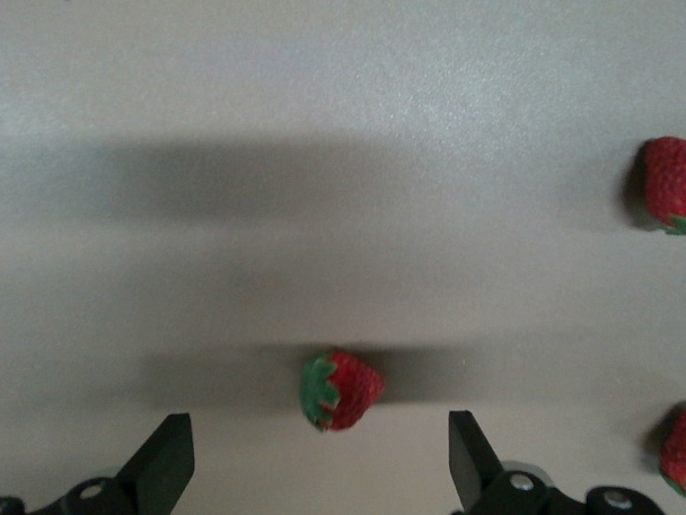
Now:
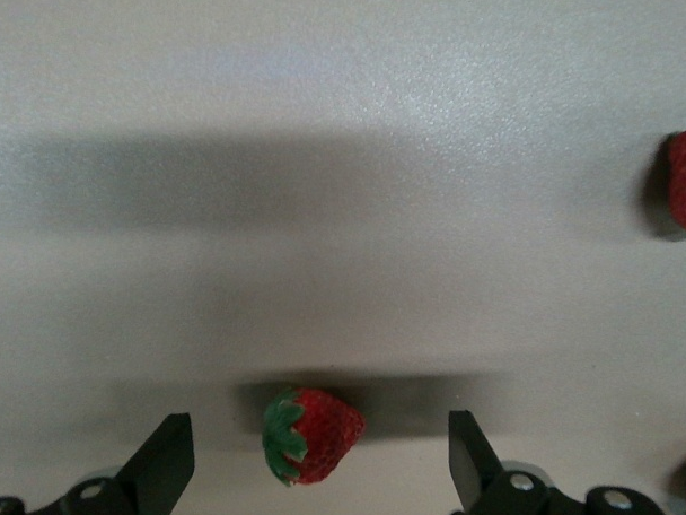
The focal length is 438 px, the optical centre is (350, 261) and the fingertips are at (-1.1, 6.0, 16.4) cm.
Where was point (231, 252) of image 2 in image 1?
[253, 243]
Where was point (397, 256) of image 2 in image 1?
[415, 240]
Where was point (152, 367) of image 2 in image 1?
[180, 342]
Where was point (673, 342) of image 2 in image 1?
[649, 318]
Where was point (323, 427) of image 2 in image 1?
[353, 381]
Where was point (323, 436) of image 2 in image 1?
[353, 389]
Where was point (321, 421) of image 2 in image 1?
[351, 376]
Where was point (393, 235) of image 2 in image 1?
[412, 222]
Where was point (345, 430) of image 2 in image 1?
[370, 386]
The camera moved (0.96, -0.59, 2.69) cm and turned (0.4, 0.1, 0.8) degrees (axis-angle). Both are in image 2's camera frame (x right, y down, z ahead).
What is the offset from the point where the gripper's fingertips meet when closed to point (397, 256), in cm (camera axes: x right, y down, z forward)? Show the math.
In image 1: (415, 240)
Lens distortion: small
Without the rotation = (415, 240) rotated by (-0.4, -0.1, -0.8) degrees = (414, 242)
Parallax in x = 414 − 397 = 17 px
Pixels from centre = 414 − 350 = 64 px
Depth = (focal length × move right − pixels from centre × move ahead) ÷ parallax = (438 × 0.96 − 64 × 2.69) ÷ 17 = (420.48 − 172.16) ÷ 17 = 248.32 ÷ 17 = 14.6 cm
Right of the camera = (x − centre x) × depth ÷ focal length = (397 − 350) × 14.6 ÷ 438 = 1.6 cm
Down from the camera = (y − centre y) × depth ÷ focal length = (256 − 261) × 14.6 ÷ 438 = -0.2 cm
From the fingertips = (right, down, depth) − fingertips = (1.6, -0.2, 14.6) − (-1.1, 6.0, 16.4) = (2.7, -6.2, -1.8) cm
Between the fingers? no
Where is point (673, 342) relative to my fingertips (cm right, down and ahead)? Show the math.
In image 1: (649, 318)
Lens distortion: small
Without the rotation = (649, 318) rotated by (-0.4, -0.1, -0.8) degrees = (649, 317)
Parallax in y = 317 − 342 = -25 px
Pixels from centre = 317 − 261 = 56 px
Depth = (focal length × move down − pixels from centre × move ahead) ÷ parallax = (438 × (-0.59) − 56 × 2.69) ÷ (-25) = (-258.42 − 150.64) ÷ (-25) = -409.06 ÷ (-25) = 16.4 cm
Right of the camera = (x − centre x) × depth ÷ focal length = (673 − 350) × 16.4 ÷ 438 = 12.1 cm
Down from the camera = (y − centre y) × depth ÷ focal length = (342 − 261) × 16.4 ÷ 438 = 3.0 cm
From the fingertips = (right, down, depth) − fingertips = (12.1, 3.0, 16.4) − (-1.1, 6.0, 16.4) = (13.2, -3.0, 0.0) cm
Between the fingers? no
